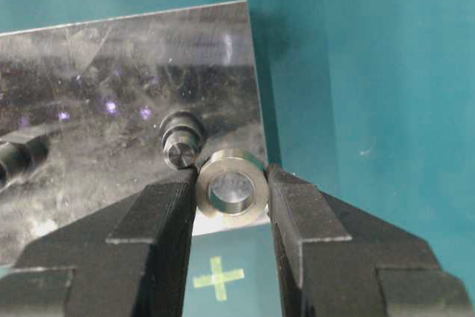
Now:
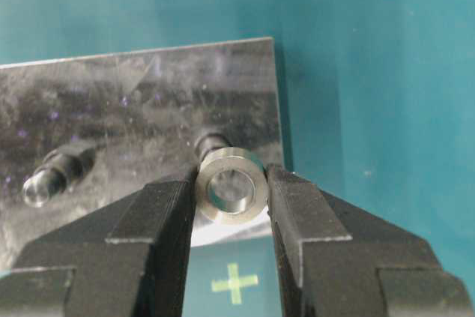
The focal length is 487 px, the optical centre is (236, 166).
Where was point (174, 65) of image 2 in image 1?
[134, 36]
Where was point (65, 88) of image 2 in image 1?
[10, 67]
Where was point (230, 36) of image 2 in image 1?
[201, 0]
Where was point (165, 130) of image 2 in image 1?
[127, 111]
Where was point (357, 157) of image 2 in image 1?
[351, 135]
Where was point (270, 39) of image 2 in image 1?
[245, 2]
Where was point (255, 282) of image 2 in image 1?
[242, 277]
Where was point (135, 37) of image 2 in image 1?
[92, 6]
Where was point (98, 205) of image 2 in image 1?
[56, 199]
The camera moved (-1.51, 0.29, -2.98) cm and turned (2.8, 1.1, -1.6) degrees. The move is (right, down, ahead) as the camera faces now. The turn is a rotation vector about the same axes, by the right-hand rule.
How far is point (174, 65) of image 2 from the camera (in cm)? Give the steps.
Same point in image 1: (134, 36)
Lens distortion: small
With the camera's turn undone = (134, 36) rotated by (-2.8, -1.1, 1.6) degrees = (129, 58)
Shift in x = 129 - 174 = -45 px
Pixels from centre = 129 - 236 = -107 px
Depth = (focal length * move right - pixels from centre * move ahead) / shift = (487 * (-1.51) - (-107) * (-2.98)) / (-45) = (-735.37 - 318.86) / (-45) = -1054.23 / (-45) = 23.4 cm
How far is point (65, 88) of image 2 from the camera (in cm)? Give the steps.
Same point in image 1: (10, 67)
Lens distortion: small
With the camera's turn undone = (10, 67) rotated by (-2.8, -1.1, 1.6) degrees = (3, 84)
Shift in x = 3 - 65 = -62 px
Pixels from centre = 3 - 236 = -233 px
Depth = (focal length * move right - pixels from centre * move ahead) / shift = (487 * (-1.51) - (-233) * (-2.98)) / (-62) = (-735.37 - 694.34) / (-62) = -1429.71 / (-62) = 23.1 cm
